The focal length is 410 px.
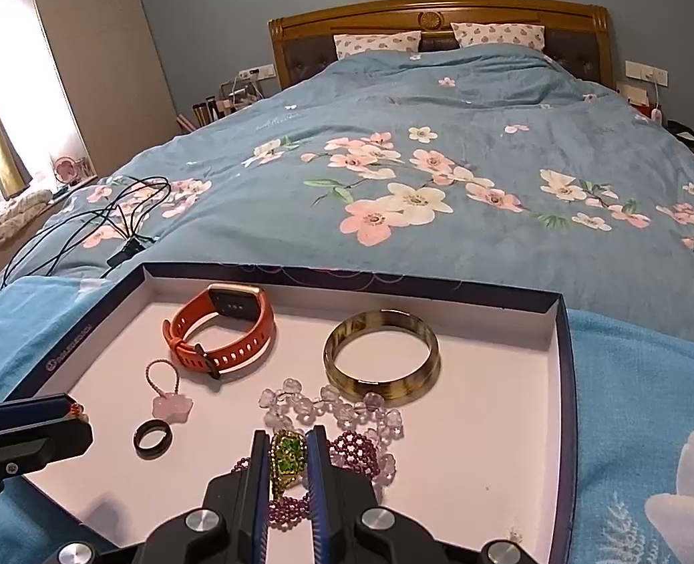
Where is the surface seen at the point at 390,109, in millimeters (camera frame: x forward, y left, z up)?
(945, -116, 425)

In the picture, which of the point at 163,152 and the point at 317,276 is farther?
the point at 163,152

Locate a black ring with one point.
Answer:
(153,438)

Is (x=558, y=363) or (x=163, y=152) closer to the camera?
(x=558, y=363)

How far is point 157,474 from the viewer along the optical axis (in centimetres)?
16.9

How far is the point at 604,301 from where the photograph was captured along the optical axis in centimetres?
34.2

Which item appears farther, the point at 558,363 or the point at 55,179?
the point at 55,179

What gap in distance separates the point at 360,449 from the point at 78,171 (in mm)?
2628

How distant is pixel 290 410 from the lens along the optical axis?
0.195m

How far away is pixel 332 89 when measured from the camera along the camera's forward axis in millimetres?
1490

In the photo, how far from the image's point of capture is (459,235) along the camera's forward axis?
44.4 cm

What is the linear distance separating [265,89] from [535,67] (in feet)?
5.182

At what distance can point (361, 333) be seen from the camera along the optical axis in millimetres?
236

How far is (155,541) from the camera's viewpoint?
0.060 metres

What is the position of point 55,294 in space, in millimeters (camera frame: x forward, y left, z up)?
(349, 300, -3)

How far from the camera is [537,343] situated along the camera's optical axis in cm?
20.8

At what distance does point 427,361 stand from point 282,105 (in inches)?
57.15

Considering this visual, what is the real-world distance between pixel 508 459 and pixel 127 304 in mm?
276
